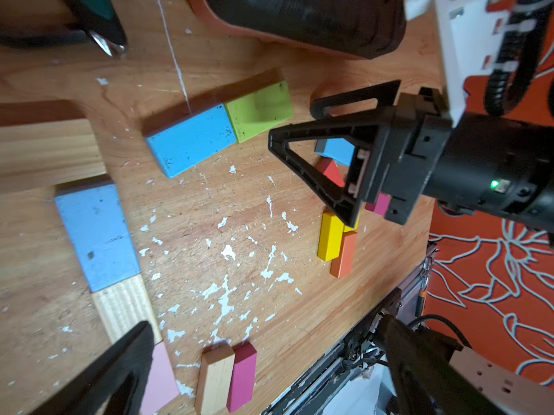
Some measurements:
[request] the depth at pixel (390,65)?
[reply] 31.0cm
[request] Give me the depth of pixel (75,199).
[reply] 12.3cm
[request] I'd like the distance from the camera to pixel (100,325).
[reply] 16.2cm
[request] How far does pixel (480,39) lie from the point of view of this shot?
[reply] 13.2cm
